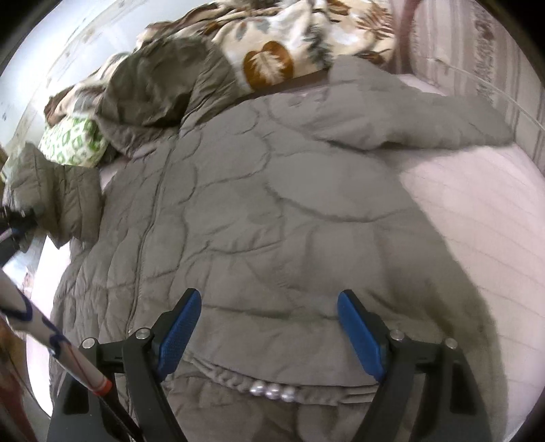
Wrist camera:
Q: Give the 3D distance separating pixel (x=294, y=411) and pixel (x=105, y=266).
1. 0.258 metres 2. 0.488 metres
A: 1.
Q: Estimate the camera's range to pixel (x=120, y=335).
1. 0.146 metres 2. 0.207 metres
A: 1.
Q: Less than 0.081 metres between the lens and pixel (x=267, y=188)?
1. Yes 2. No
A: 2.
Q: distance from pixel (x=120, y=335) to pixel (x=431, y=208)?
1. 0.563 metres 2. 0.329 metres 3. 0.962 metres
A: 2.
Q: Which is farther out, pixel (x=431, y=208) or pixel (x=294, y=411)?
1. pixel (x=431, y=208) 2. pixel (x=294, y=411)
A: 1.
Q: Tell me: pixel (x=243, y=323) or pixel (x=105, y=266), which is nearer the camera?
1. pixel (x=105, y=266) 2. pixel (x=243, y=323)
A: 2.
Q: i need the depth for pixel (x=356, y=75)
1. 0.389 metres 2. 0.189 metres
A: 2.
